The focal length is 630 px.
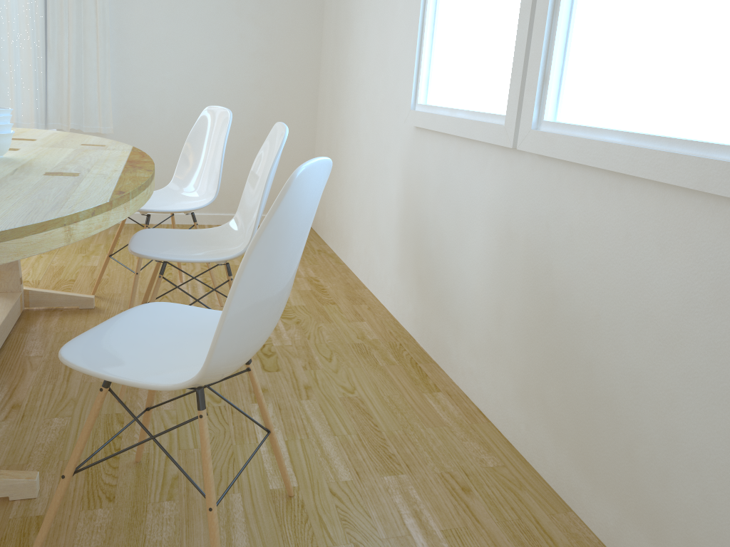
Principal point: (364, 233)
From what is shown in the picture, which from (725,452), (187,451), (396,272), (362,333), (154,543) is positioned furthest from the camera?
(396,272)

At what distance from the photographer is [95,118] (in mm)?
4027

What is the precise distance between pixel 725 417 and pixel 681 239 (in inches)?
14.2

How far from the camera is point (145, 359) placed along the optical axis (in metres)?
1.32

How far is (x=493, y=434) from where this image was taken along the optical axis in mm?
2007

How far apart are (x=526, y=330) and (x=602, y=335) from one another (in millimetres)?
346

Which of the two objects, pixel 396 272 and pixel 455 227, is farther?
pixel 396 272

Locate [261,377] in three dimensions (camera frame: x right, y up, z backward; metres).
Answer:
(-0.37, -0.52, -2.26)

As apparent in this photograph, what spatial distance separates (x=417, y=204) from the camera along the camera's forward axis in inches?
107

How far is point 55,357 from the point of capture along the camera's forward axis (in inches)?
89.8

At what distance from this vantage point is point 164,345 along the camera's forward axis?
55.1 inches

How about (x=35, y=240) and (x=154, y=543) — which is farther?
(x=154, y=543)

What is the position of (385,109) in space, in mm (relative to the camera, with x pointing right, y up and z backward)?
(101, 617, -3124)

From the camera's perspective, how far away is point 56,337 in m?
2.45

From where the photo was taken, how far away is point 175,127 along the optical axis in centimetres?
426

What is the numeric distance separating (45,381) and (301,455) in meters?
0.94

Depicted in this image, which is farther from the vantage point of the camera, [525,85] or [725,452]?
[525,85]

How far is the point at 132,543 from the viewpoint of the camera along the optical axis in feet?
4.67

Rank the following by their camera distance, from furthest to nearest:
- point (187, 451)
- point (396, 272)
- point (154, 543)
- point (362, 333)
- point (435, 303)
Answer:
point (396, 272) → point (362, 333) → point (435, 303) → point (187, 451) → point (154, 543)

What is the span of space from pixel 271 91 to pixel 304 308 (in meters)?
1.98

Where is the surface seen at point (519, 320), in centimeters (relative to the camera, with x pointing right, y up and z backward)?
(47, -27, -193)

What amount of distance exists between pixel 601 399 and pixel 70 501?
52.2 inches

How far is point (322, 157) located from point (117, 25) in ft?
11.0
